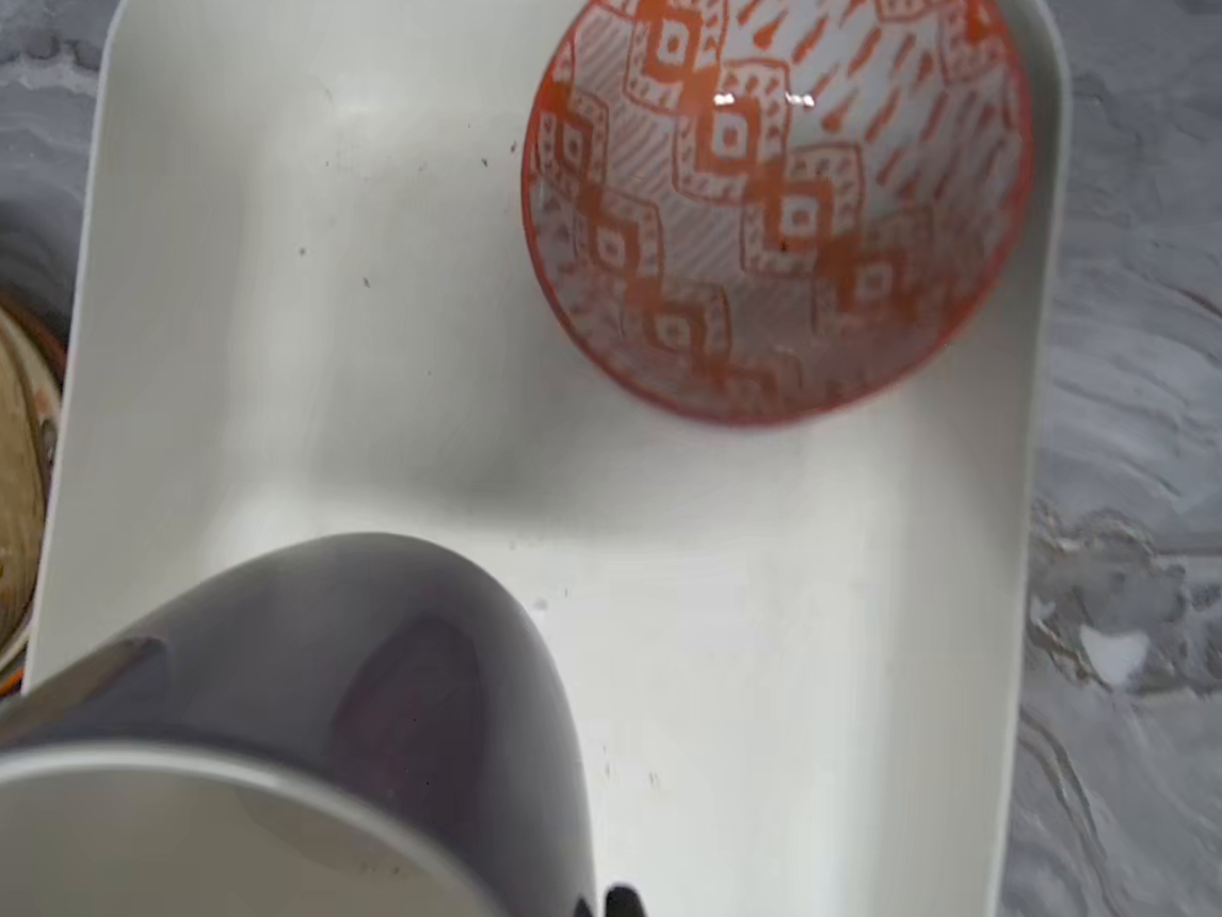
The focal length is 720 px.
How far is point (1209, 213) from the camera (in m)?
0.241
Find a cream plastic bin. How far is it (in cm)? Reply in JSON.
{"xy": [327, 370], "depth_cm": 26.7}
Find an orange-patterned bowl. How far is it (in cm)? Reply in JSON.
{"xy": [783, 144], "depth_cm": 21.2}
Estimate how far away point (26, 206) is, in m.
0.287
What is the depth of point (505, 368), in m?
0.261
